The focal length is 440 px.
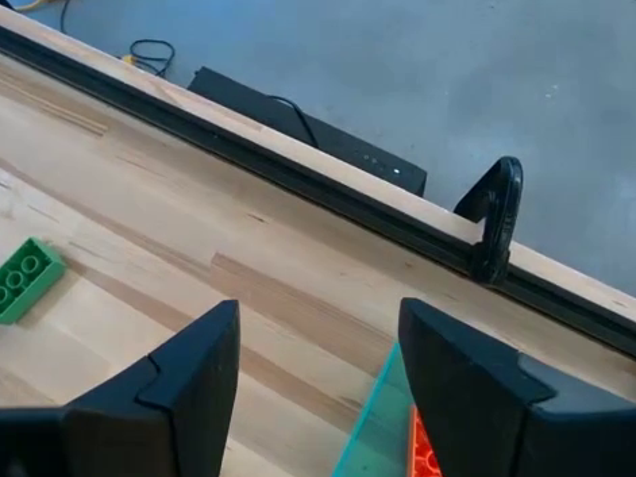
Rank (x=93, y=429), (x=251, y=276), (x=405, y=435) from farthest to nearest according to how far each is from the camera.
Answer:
(x=251, y=276) → (x=405, y=435) → (x=93, y=429)

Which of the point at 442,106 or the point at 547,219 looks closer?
the point at 547,219

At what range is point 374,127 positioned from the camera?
1.332 m

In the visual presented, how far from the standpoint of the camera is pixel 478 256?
32.4cm

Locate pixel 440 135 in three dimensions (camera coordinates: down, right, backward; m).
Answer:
(-0.304, 0.360, -1.327)

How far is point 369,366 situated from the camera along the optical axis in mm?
327

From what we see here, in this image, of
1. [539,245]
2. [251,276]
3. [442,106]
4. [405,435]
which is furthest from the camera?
[442,106]

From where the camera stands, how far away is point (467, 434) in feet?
0.249

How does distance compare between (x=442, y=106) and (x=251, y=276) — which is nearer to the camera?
(x=251, y=276)

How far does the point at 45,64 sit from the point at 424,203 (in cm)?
37.1

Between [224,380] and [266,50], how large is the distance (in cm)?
147.5

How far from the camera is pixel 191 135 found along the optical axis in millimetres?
370

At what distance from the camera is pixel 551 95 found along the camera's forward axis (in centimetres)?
137.0

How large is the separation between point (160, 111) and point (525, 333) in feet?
1.141

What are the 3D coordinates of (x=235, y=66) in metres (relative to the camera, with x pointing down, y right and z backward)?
(-0.553, -0.267, -1.393)

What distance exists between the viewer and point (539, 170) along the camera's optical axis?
130.3 cm

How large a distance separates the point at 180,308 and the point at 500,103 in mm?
1298

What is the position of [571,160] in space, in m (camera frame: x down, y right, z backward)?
(-0.226, 0.728, -1.314)

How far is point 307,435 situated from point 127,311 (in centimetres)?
16.8

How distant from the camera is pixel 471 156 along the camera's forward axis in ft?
4.301

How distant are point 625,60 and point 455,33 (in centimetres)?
51.5

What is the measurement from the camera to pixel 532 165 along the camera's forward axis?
4.288ft

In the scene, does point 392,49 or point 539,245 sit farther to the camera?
point 392,49
